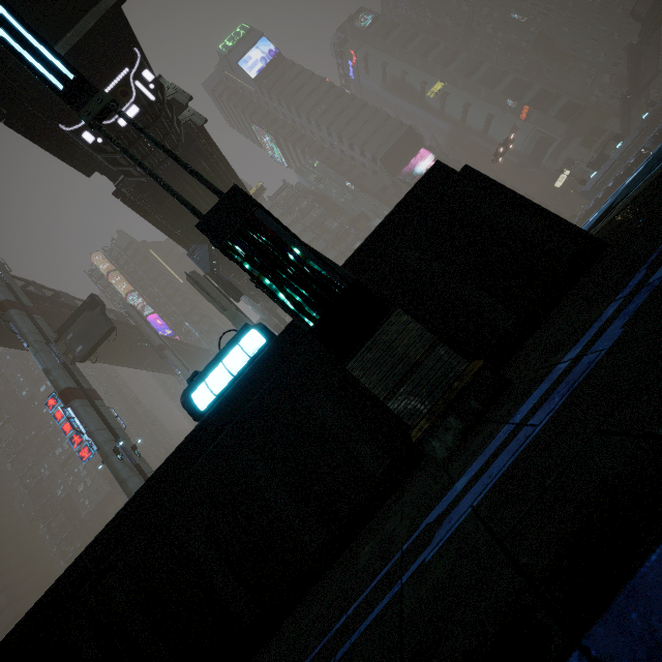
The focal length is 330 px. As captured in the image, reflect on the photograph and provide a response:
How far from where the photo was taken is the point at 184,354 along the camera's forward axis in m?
49.3

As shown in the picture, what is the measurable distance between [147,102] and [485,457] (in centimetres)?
1509

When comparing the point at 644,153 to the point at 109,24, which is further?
the point at 644,153

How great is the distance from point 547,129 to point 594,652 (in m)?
91.1

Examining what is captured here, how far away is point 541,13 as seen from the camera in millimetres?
69188

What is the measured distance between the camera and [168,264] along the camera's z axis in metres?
75.4

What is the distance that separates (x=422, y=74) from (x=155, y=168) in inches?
3446

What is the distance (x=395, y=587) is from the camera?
1354mm

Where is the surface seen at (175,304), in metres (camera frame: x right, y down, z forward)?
(-31.69, -5.37, 67.38)

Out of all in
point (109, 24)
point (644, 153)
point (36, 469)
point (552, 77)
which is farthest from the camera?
point (552, 77)

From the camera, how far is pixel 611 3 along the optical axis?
66.2 meters

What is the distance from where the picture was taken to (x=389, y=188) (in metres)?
66.6

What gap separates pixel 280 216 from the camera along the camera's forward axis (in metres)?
65.4

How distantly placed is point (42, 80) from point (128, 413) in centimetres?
8324

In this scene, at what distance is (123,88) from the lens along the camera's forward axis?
37.6 feet

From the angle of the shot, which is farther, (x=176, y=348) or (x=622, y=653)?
(x=176, y=348)

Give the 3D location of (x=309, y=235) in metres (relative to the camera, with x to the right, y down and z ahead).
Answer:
(-4.02, -18.13, 62.72)

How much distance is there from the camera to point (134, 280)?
232 ft

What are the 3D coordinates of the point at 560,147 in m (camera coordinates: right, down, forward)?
(48.02, -38.48, 69.38)

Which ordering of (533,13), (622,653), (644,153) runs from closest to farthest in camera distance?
1. (622,653)
2. (644,153)
3. (533,13)

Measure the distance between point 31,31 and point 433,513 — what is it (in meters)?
6.82

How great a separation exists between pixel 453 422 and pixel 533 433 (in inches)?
40.4

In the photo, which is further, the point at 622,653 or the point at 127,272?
the point at 127,272
